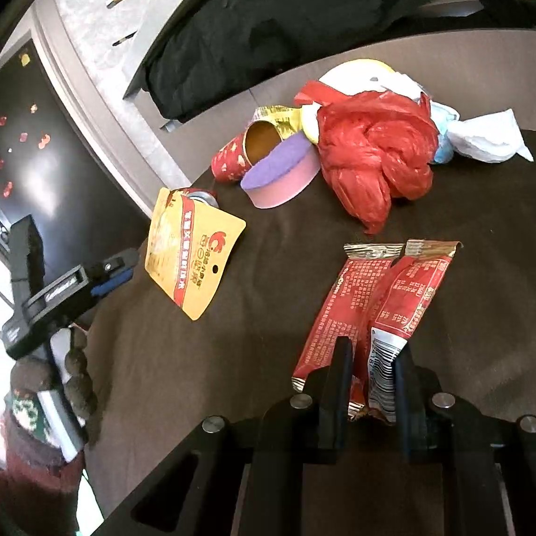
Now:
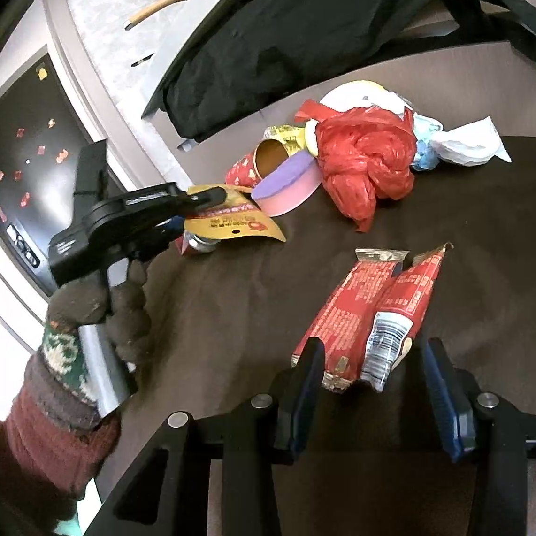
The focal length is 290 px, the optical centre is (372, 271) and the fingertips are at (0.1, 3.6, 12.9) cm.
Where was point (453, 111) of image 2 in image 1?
[471, 99]
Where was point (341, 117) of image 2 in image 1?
[350, 101]
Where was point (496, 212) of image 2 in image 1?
[522, 220]
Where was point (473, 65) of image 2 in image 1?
[496, 52]
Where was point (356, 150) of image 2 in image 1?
[367, 141]
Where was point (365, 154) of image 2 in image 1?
[379, 147]
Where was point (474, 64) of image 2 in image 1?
[498, 50]
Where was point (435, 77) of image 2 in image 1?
[453, 60]
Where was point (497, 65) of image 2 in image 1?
[523, 55]
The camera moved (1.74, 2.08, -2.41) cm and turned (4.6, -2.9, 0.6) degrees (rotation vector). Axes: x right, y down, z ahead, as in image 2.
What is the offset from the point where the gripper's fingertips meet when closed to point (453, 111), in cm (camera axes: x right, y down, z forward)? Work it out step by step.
Match in image 1: (471, 99)
Lens distortion: too large to triangulate
Depth by eye: about 26.0 cm
Right of the camera: about 8.5 cm
Down from the camera: about -16.7 cm
Offset = (right, down, depth) - fingertips = (8.5, -16.7, 26.0) - (0.1, 3.6, 12.9) = (8.4, -20.3, 13.1) cm
If I closed now, would that point be between the fingertips? no
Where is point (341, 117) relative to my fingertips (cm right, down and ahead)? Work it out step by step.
Match in image 1: (350, 101)
Lens distortion: large, but it mostly cancels out here
Corrected for the turn = (350, 101) rotated by (-4.6, 2.9, -0.6) degrees = (364, 131)
Disparity in x = 364 - 341 = 23 px
Pixels from centre = 364 - 372 = -8 px
Depth = (focal length * move right - pixels from centre * move ahead) / disparity = (290 * 1.74 - (-8) * (-2.41)) / 23 = (504.6 - 19.28) / 23 = 485.32 / 23 = 21.1 cm
Right of the camera: about -2.5 cm
Down from the camera: about -12.6 cm
Offset = (right, down, depth) - fingertips = (-2.5, -12.6, 21.1) - (0.1, 3.6, 12.9) = (-2.6, -16.2, 8.2) cm
If I closed now, would that point be between the fingertips? no
